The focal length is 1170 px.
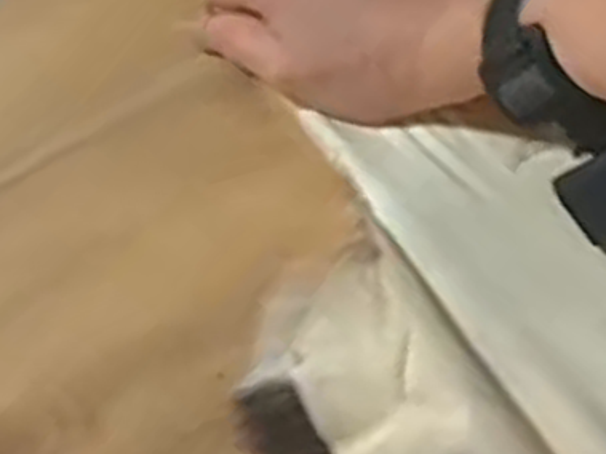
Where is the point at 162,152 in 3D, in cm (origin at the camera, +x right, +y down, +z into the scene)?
(-6.0, -3.2, 50.1)

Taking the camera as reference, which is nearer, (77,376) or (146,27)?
(77,376)

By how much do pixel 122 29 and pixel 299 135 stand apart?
0.11 metres

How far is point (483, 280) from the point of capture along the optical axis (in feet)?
1.45

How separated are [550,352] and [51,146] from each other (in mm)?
230

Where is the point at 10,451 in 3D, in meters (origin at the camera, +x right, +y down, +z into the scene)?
(-0.106, 0.081, 0.436)

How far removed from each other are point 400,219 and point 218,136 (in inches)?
3.59

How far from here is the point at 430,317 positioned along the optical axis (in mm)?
420

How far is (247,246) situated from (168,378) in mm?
61

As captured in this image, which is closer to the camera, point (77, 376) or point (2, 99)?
point (77, 376)

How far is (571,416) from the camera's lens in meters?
0.41

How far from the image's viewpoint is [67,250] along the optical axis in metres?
0.48

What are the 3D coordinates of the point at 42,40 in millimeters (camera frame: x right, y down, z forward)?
(-121, -86, 538)

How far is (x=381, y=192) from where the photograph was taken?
1.535 ft

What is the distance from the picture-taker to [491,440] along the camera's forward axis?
38.1 centimetres

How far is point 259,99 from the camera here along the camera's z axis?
501 millimetres

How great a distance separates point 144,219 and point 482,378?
158 mm

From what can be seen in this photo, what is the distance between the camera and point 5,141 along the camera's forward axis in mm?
512

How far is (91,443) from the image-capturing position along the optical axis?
0.43m

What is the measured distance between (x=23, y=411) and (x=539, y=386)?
0.19 m

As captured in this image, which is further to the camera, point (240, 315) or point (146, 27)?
point (146, 27)
